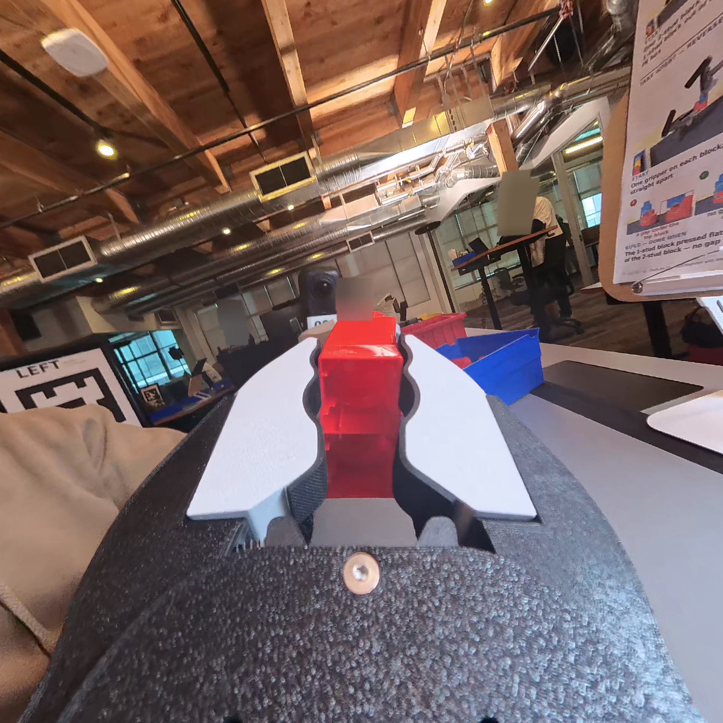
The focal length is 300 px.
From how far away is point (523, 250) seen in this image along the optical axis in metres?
3.198

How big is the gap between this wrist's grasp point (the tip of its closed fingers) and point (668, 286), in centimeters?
33.0

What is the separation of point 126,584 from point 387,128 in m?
5.166

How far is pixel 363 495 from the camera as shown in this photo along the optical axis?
13.3 cm

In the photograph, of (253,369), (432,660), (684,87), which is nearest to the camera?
(432,660)

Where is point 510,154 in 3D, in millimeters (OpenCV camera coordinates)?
(2008, -2785, 4089)

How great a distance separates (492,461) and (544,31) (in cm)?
496.2

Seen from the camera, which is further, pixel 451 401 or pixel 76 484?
pixel 76 484

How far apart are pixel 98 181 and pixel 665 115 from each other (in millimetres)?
4774

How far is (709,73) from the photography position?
0.259 metres

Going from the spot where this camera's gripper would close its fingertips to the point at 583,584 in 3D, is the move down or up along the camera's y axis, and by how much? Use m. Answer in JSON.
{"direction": "down", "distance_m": 0.046}

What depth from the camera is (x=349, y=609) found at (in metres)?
0.045

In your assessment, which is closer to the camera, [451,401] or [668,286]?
[451,401]

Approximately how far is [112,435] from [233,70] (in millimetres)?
3664

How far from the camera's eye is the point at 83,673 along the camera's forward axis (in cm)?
4.3

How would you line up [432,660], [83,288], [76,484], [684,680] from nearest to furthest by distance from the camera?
[432,660] → [684,680] → [76,484] → [83,288]

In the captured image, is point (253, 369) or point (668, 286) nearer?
point (668, 286)

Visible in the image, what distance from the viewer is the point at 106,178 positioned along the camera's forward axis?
3366mm

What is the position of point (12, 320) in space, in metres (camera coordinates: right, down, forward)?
(-4.930, -0.577, 4.286)

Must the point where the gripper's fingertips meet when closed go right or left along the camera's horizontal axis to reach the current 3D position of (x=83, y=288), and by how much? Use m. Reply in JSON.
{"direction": "left", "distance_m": 4.509}

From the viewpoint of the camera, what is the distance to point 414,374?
10.4 cm

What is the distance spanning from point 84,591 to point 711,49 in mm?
502

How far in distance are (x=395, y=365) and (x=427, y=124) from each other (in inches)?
175.27

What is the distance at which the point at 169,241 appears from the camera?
3.742 m

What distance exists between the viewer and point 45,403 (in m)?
0.671

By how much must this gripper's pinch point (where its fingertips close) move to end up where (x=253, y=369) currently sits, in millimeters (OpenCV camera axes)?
(-506, 46, 1275)

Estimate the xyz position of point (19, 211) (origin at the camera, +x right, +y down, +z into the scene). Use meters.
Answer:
(-3.788, -1.668, 3.362)
